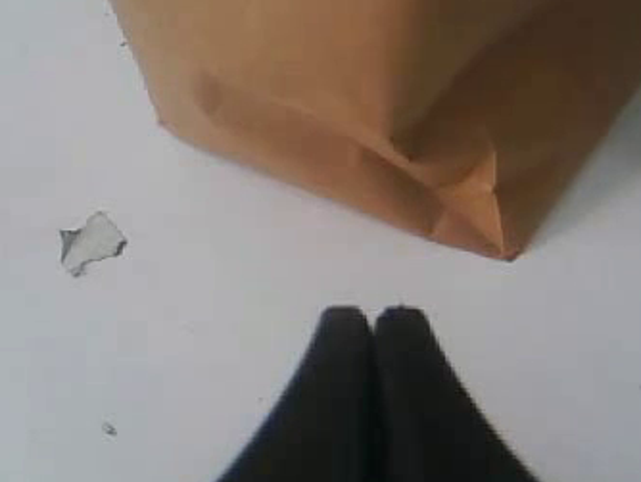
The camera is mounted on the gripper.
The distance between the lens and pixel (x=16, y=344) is 255 mm.
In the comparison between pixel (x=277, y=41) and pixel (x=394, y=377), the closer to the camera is pixel (x=394, y=377).
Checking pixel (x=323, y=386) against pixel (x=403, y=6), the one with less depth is pixel (x=323, y=386).
